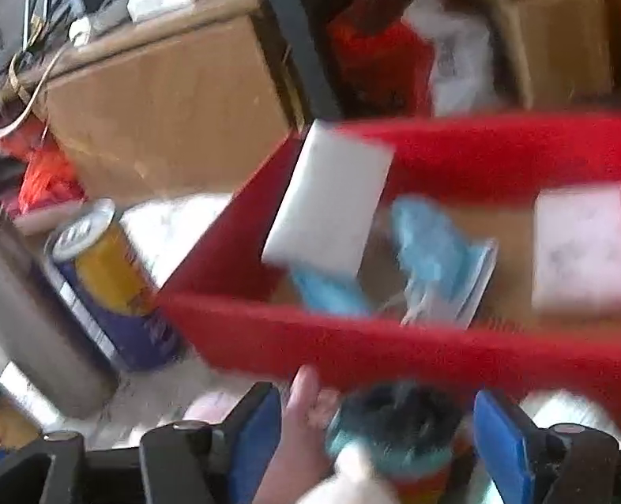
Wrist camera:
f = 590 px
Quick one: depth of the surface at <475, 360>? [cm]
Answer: The depth is 25.0 centimeters.
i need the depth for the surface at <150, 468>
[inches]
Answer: Looks like 3.1 inches.
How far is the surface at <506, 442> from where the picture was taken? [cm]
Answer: 9.5 centimeters.
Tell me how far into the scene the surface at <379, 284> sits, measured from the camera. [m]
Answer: Maybe 0.382 meters.
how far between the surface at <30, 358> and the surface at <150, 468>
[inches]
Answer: Roughly 12.6 inches.
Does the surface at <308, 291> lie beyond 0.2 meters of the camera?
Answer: Yes.
